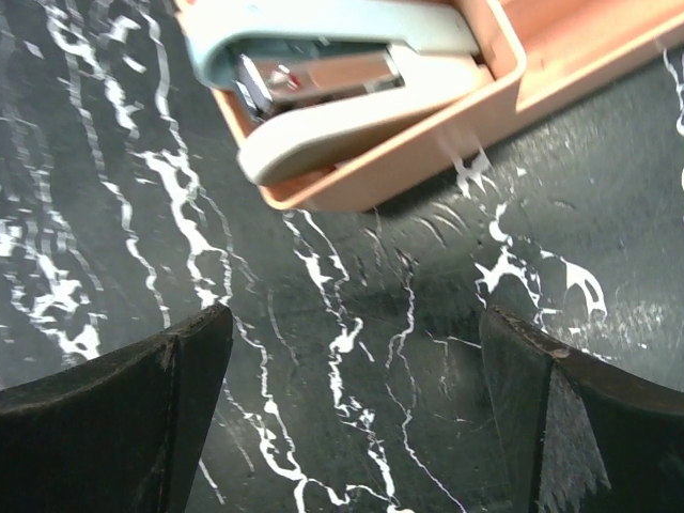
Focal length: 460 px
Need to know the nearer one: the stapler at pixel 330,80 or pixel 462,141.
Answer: stapler at pixel 330,80
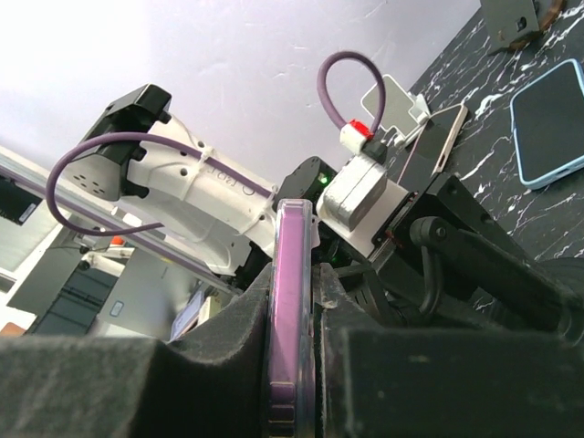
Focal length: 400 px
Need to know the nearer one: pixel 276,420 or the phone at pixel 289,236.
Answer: pixel 276,420
